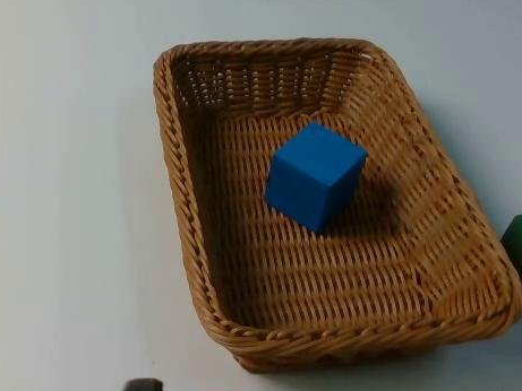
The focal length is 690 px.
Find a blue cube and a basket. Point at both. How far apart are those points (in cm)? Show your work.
Blue cube: pixel (316, 176), depth ≈ 47.9 cm
Basket: pixel (178, 170), depth ≈ 47.6 cm
Offset across the image ≈ 9.5 cm
Depth offset = 47.9 − 47.6 = 0.3 cm
Total distance = √(offset across the image² + depth offset²) = √(9.5² + 0.3²) = 9.5 cm
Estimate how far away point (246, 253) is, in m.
0.499
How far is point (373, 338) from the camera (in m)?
0.389
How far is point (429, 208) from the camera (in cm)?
49.0
